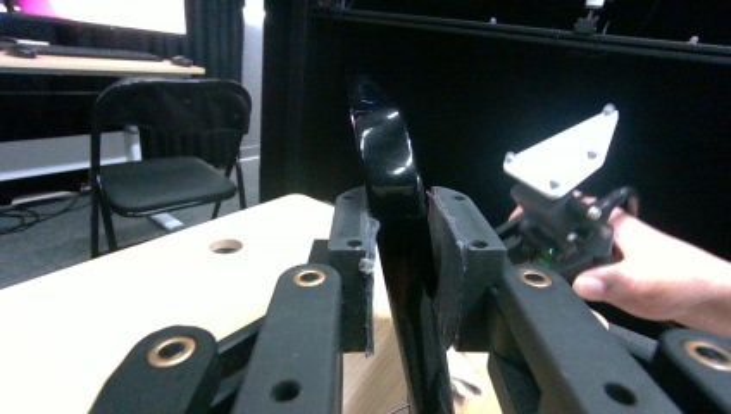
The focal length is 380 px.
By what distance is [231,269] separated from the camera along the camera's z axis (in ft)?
1.70

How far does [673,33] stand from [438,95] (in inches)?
24.49

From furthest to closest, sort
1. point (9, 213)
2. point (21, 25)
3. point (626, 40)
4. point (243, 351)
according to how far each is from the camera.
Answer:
point (9, 213) > point (21, 25) > point (626, 40) > point (243, 351)

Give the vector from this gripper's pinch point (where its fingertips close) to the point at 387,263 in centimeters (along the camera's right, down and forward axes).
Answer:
(-0.4, 0.6, -2.2)

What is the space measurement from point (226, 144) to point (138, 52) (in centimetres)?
74.2

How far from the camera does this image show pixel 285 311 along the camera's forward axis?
0.207ft

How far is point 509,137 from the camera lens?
45.55 inches

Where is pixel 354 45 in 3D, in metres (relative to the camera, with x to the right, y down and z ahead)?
(-0.041, -0.582, 1.343)

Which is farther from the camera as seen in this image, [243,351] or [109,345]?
[109,345]

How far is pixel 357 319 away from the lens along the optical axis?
0.08 meters

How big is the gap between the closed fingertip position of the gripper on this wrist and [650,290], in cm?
21.1

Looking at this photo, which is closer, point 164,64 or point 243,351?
point 243,351

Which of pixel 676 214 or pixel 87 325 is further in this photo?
pixel 676 214

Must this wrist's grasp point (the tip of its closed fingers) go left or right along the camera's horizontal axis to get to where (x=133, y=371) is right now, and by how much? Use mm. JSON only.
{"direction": "left", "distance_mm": 43}

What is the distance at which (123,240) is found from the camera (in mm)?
1581

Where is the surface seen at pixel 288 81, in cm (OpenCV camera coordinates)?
(-30.5, -49.8, 148.3)

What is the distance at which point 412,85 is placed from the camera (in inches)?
50.17

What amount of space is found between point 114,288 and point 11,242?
59.57 inches

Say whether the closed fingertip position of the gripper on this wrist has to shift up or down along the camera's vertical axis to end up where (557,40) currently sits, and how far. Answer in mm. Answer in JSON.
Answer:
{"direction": "up", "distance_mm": 467}

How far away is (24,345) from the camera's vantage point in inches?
14.14

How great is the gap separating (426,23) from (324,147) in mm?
587

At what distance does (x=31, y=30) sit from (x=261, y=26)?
1.20 metres

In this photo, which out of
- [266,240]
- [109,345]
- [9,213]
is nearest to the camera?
[109,345]

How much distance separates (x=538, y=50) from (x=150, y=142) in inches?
75.62

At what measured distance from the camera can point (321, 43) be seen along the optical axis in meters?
1.40

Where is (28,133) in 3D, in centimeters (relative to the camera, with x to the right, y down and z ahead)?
(-140.7, -30.8, 155.0)

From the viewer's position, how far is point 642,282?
22.9 centimetres
